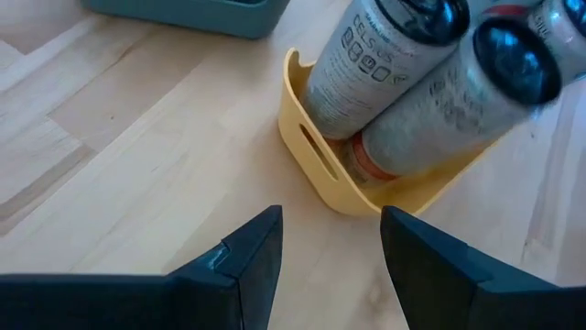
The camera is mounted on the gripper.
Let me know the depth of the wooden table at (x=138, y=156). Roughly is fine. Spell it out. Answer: Two hundred thirty-three millimetres
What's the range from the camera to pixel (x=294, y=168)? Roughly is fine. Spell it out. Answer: Two hundred sixty-eight millimetres
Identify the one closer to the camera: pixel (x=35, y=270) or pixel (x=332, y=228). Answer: Pixel (x=35, y=270)
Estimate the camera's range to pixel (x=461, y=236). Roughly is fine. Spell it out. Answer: Two hundred ninety-nine millimetres
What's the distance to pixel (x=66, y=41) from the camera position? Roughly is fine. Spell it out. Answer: Two hundred forty-one millimetres
